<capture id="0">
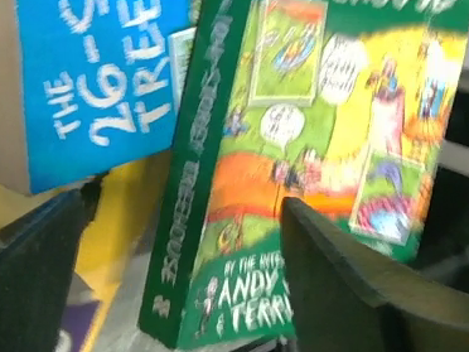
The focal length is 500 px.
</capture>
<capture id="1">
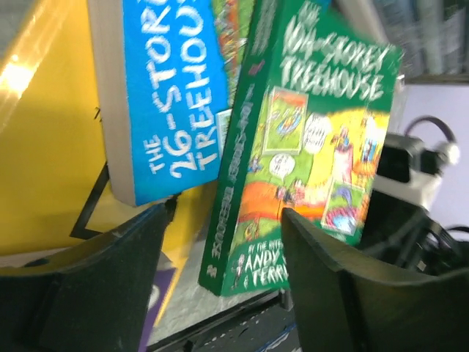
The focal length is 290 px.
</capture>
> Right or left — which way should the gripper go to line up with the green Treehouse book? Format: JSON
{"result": "right"}
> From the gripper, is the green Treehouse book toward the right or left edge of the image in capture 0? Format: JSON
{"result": "right"}
